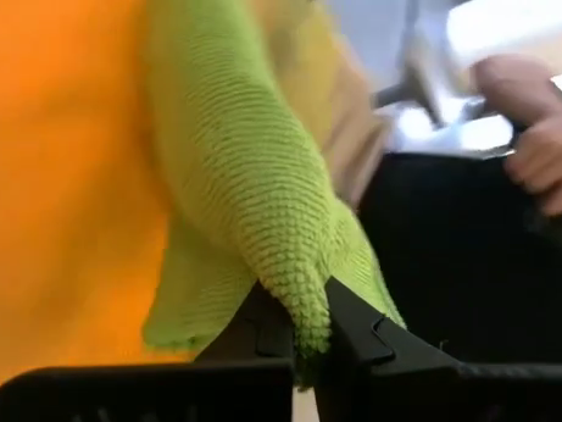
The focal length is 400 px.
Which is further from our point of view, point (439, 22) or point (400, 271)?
point (439, 22)

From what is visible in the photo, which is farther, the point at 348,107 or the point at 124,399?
the point at 348,107

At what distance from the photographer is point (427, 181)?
697 mm

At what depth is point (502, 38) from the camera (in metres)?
2.777

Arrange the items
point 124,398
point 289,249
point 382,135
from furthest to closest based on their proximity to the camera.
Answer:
point 382,135
point 289,249
point 124,398

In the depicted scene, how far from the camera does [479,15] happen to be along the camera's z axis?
286.4cm

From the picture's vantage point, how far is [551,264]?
57.6 cm

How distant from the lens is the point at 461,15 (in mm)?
2952

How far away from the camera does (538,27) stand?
2.649 m

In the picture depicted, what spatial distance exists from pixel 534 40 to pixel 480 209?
2.678m

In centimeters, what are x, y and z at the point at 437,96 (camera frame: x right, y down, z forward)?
(29.9, -22.0, 78.2)

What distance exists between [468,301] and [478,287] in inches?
1.09

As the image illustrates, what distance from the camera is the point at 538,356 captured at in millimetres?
586

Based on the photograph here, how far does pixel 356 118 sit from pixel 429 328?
37.1cm

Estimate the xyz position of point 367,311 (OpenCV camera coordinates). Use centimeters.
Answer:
(1.7, 2.0, 7.7)

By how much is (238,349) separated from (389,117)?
773 mm

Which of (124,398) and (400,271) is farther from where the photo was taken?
(400,271)

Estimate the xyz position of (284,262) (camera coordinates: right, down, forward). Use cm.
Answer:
(0.1, 1.1, 8.4)

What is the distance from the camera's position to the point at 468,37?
2917 millimetres

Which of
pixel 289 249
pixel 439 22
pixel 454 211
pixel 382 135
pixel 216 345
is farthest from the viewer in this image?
pixel 439 22

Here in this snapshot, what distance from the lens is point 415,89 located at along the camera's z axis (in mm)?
781

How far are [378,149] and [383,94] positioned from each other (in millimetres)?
173

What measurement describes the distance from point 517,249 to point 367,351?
62.9 cm
